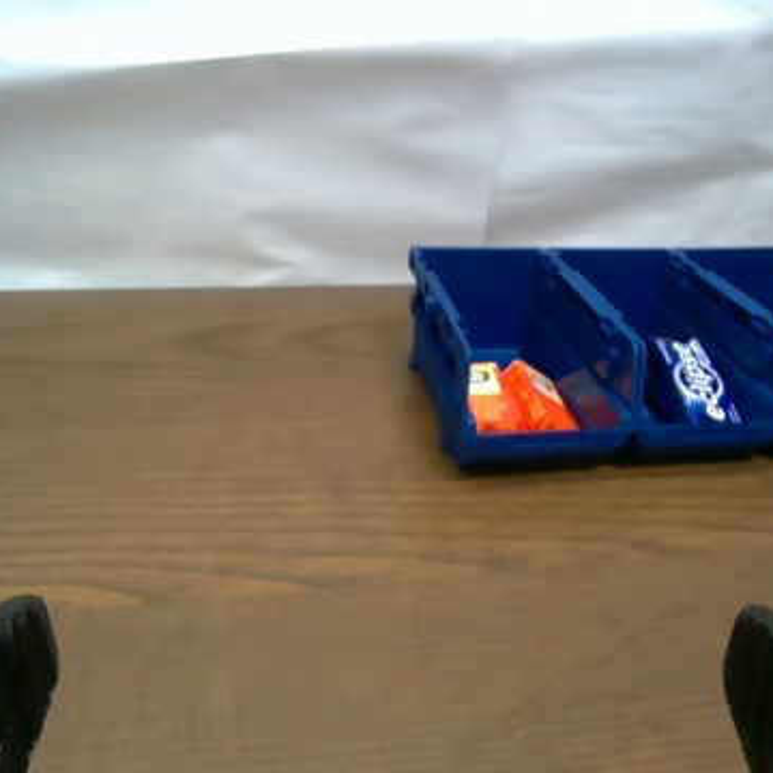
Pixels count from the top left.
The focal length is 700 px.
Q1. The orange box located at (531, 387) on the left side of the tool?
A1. No.

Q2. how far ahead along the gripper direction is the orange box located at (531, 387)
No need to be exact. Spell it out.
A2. Three hundred ten millimetres.

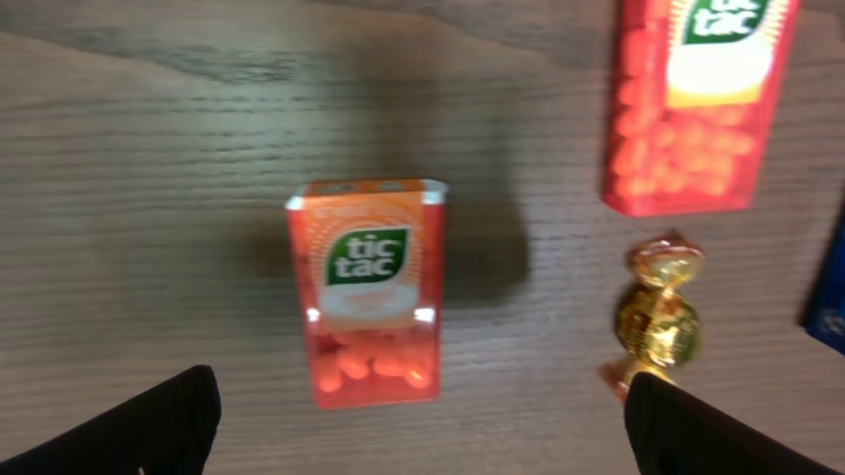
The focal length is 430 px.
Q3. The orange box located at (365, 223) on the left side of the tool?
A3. Yes.

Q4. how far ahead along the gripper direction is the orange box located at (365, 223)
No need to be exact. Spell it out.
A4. Twenty-five millimetres.

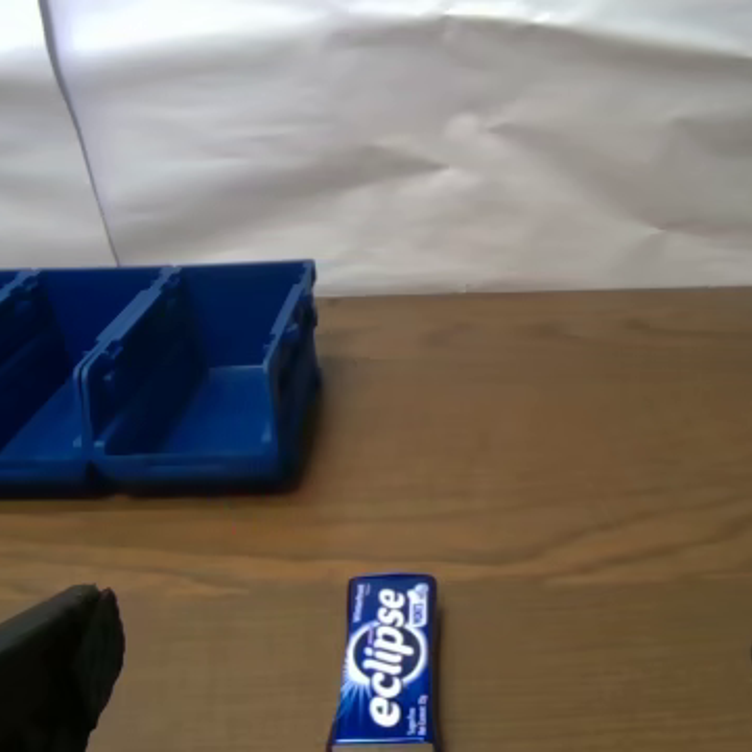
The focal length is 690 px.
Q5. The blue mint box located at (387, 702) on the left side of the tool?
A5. Yes.

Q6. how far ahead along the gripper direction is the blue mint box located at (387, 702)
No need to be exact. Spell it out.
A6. Eighty-eight millimetres.

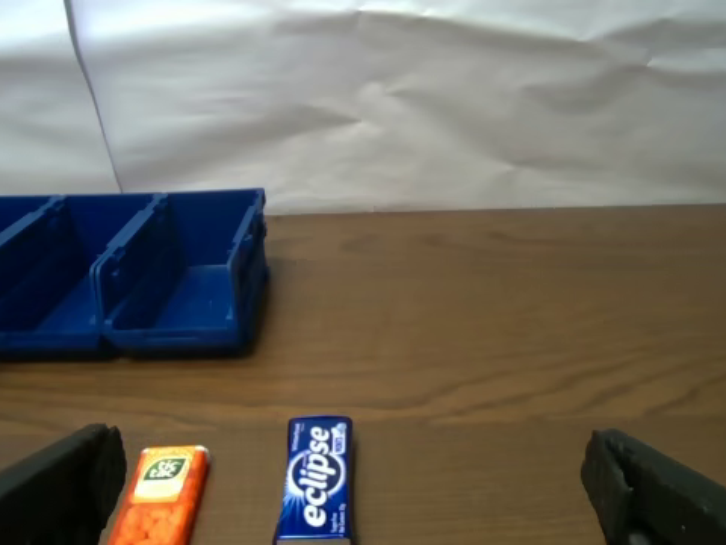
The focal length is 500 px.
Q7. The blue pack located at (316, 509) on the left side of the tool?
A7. Yes.

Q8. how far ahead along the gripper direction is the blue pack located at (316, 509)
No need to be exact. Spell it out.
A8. Eighty-eight millimetres.

